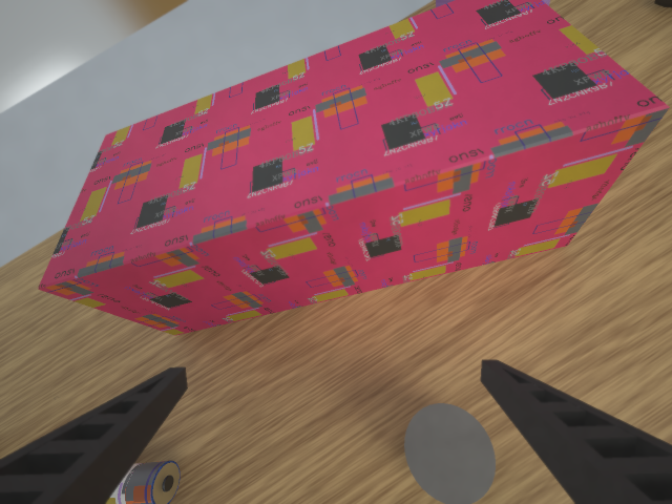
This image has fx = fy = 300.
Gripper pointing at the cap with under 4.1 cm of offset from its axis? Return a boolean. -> False
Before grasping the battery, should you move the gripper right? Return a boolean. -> False
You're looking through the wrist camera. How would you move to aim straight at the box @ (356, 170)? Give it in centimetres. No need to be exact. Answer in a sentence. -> In the plane perpendicular to the gripper's axis, the tool must move to align with the box @ (356, 170) by 1 cm right and 6 cm up.
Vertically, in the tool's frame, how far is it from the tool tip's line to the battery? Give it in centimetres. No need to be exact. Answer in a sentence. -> The up/down move of the end effector in its own frame that lines it up with the battery is 8 cm down.
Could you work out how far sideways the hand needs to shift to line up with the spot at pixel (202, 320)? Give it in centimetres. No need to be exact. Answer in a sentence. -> The lateral offset of the spot at pixel (202, 320) from the gripper fingertips is 8 cm left.
